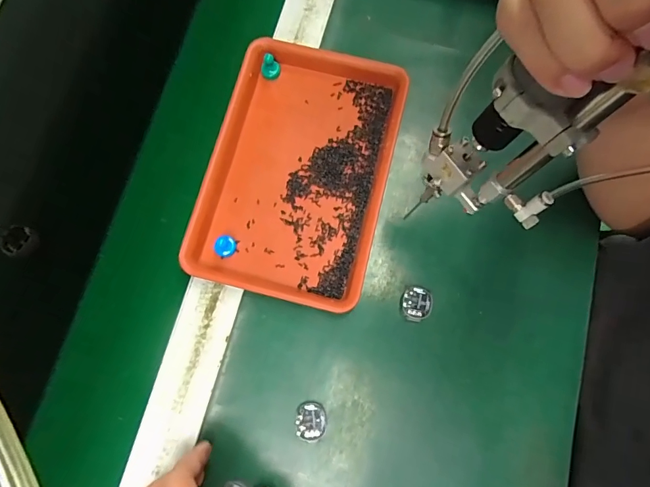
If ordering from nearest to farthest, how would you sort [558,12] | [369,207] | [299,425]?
[558,12] → [299,425] → [369,207]

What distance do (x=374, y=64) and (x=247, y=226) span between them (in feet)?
0.637

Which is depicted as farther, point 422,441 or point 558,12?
point 422,441

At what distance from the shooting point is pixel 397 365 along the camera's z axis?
0.353m

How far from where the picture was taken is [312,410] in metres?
0.336

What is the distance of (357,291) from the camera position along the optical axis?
347mm

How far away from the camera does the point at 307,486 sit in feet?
1.080

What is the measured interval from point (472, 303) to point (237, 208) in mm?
226

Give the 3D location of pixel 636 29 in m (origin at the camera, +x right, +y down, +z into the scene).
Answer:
(0.109, -0.075, 0.144)

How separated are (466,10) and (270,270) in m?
0.339

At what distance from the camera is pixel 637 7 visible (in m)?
0.136

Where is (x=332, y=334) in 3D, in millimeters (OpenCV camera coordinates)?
(7, 79, 356)

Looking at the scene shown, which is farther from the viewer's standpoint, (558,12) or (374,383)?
(374,383)

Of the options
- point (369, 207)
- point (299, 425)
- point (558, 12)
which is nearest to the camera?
point (558, 12)

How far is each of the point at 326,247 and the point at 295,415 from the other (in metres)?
0.143

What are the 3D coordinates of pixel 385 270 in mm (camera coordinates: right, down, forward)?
(55, 24, 372)

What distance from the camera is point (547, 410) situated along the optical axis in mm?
345

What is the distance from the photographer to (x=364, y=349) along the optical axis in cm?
35.5

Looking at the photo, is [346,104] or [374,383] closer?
[374,383]

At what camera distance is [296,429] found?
333 millimetres

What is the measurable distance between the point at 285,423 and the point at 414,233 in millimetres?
194

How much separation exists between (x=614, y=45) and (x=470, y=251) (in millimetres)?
227

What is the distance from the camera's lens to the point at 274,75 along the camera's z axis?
40.4 centimetres
